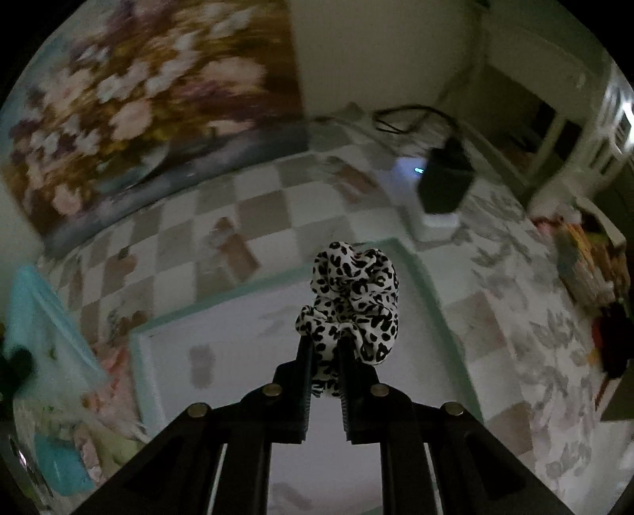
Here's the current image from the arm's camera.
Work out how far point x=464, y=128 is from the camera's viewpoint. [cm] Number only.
36.7
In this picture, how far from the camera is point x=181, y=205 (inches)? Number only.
11.9
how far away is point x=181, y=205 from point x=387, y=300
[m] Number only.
0.318
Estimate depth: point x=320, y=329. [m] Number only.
0.114
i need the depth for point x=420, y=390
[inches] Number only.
7.5
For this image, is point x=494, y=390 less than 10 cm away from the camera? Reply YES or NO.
NO
